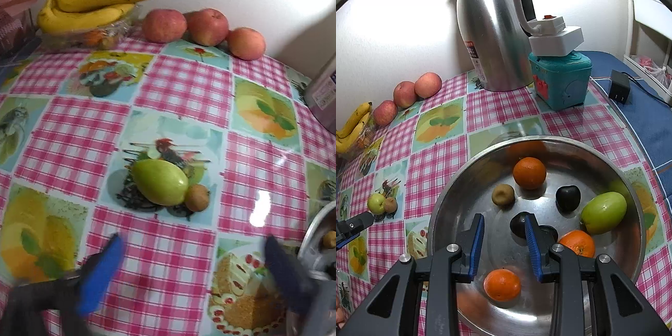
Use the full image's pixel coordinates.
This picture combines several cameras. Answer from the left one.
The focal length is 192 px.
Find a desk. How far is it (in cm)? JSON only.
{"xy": [182, 87], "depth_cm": 24.0}
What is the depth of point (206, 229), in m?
0.19
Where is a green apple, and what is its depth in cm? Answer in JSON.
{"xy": [161, 182], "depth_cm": 15.9}
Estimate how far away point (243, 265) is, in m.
0.18
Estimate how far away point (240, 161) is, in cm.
22.0
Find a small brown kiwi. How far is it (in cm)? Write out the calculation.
Location: (197, 197)
Endpoints: (194, 211), (201, 185)
Size in the image = √((201 − 194)² + (211 − 185)²) = 27 px
True size ≈ 2.6 cm
Distance from the camera = focal length × true size / size in the image = 192 × 2.6 / 27 = 18.5 cm
